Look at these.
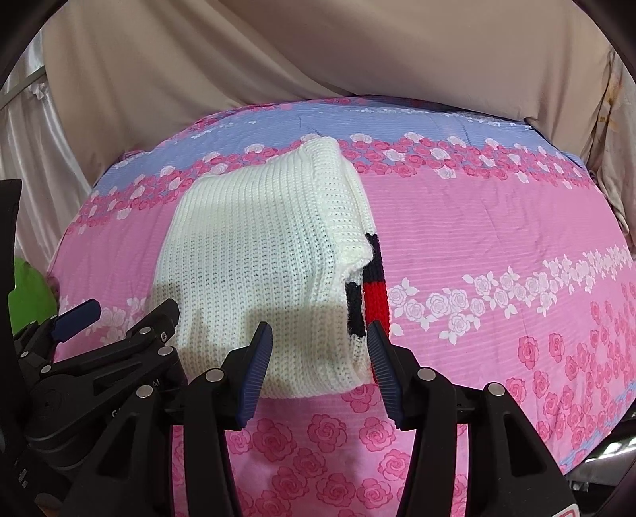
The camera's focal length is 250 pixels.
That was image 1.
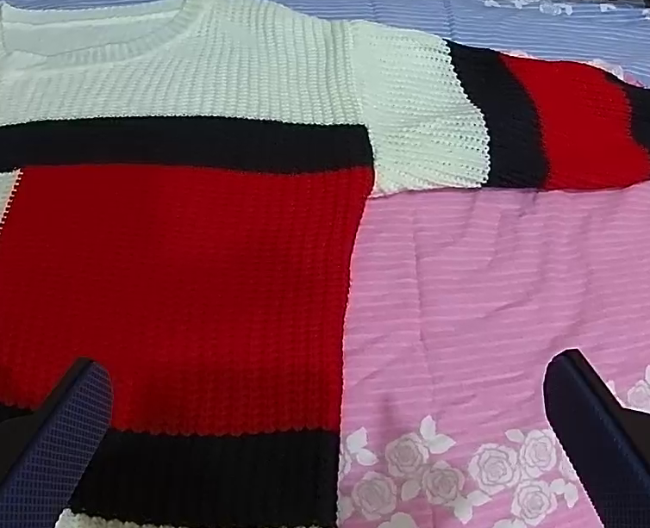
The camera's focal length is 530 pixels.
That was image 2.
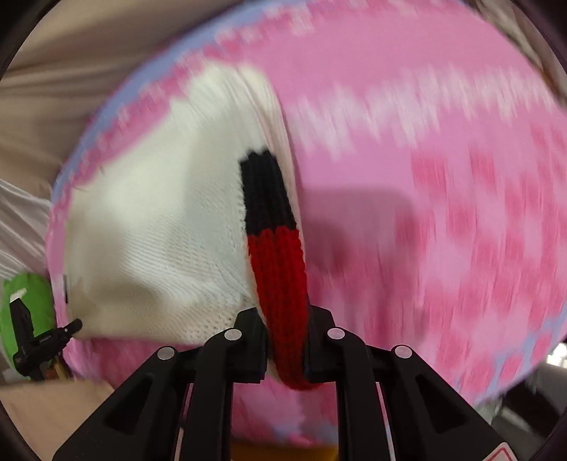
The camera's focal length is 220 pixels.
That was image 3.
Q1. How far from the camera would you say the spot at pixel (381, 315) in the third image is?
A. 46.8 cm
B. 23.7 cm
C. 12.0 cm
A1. C.

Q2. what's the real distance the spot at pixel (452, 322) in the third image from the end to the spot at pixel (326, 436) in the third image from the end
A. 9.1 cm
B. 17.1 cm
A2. B.

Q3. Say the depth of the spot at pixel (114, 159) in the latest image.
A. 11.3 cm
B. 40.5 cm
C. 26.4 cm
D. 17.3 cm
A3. C.

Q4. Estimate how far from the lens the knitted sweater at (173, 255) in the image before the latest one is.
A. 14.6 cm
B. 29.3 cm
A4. B.

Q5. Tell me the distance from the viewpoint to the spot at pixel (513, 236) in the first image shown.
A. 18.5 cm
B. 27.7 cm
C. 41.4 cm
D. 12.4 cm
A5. B.

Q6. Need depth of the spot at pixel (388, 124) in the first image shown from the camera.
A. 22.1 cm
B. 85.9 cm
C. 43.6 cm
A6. C.

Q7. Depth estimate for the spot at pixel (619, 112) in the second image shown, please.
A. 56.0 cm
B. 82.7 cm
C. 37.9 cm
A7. C.

